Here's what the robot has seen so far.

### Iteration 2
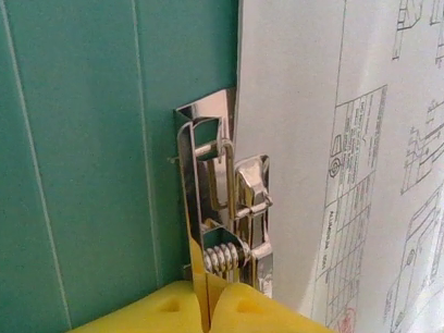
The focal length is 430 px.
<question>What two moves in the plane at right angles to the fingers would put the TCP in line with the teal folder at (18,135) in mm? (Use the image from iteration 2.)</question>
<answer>left: 25 millimeters, up: 49 millimeters</answer>

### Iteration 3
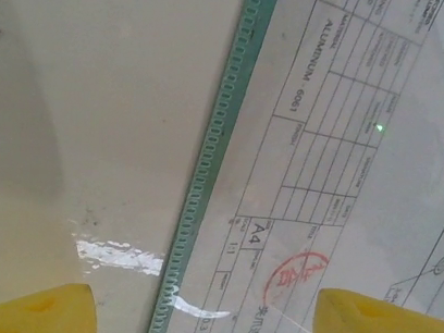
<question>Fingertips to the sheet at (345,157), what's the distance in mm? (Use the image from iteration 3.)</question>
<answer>57 millimeters</answer>
